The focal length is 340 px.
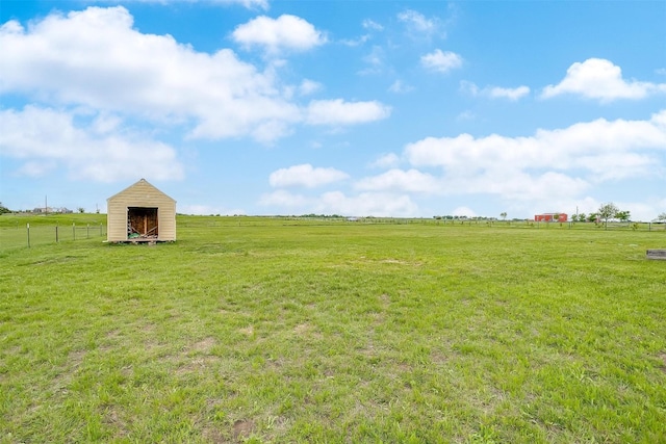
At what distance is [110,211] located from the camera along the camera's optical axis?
2077cm

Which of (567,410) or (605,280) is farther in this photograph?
(605,280)

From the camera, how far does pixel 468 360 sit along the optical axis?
5305 mm

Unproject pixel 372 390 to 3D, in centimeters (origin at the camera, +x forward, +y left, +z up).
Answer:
(448, -51, -222)

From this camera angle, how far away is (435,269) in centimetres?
1185

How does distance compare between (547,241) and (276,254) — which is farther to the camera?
(547,241)

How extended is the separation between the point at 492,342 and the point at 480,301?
7.94ft

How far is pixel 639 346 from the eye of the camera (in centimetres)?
571

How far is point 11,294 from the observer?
28.4 ft

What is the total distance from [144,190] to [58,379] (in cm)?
1893

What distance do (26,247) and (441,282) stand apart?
2126cm

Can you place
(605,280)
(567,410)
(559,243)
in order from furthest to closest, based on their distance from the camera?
(559,243) > (605,280) > (567,410)

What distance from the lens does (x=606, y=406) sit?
163 inches

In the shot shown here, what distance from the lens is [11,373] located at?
485 centimetres

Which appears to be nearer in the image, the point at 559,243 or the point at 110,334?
the point at 110,334

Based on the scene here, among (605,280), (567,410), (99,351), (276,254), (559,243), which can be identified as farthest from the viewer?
(559,243)

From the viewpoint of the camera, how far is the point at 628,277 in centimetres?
1031

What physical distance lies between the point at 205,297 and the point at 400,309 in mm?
4769

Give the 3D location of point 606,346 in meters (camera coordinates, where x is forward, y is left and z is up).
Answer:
(5.68, -4.55, -2.08)

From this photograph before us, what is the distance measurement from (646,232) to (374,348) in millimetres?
47547

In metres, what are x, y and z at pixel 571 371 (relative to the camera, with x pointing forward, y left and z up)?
(4.91, -3.44, -2.16)

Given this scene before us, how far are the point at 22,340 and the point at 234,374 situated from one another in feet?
13.5

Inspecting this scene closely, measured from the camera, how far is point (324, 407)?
13.6 ft
